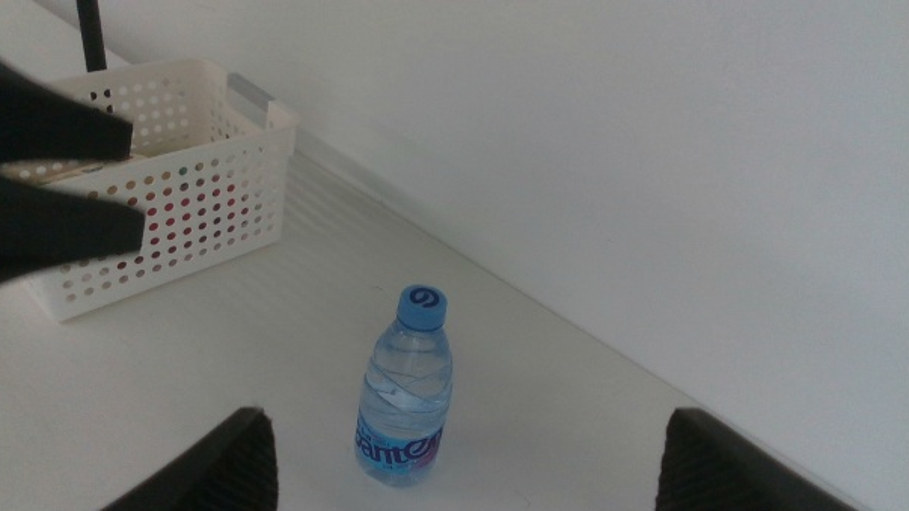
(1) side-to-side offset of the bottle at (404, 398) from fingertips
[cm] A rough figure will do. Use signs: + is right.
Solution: -3
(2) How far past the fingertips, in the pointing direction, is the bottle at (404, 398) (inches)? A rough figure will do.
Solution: 12
